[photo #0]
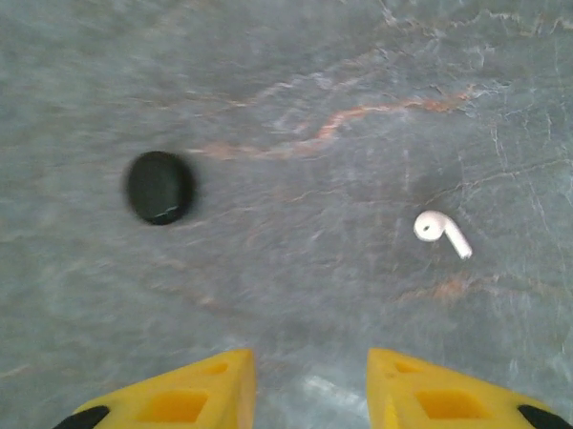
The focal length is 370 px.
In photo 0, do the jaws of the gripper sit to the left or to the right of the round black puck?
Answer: Right.
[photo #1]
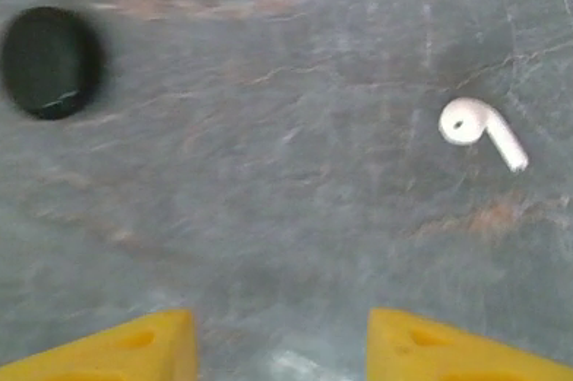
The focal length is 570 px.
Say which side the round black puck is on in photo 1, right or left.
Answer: Left.
